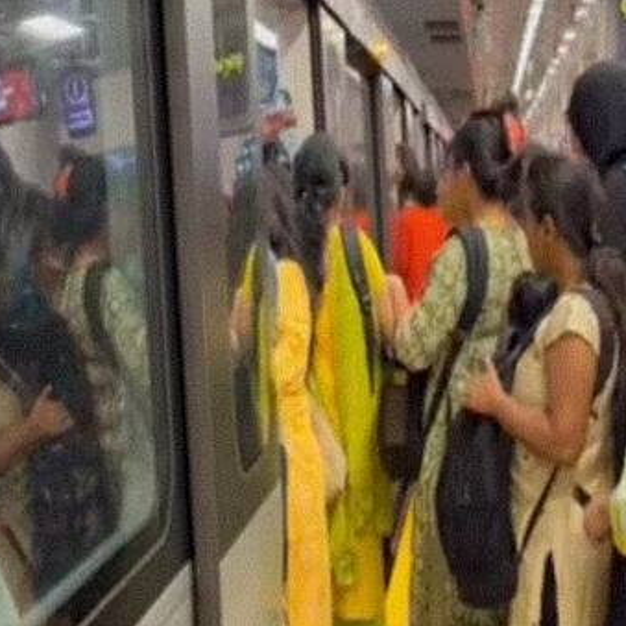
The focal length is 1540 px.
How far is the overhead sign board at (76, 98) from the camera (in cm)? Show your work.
Opposite edges: (75, 67), (81, 139)
Physical size ≈ 8.8 cm
Size in the image = √((81 - 75)² + (139 - 67)²) = 72 px
Distance = focal length · physical size / size in the image = 1540 · 8.8 / 72 = 188.2 cm
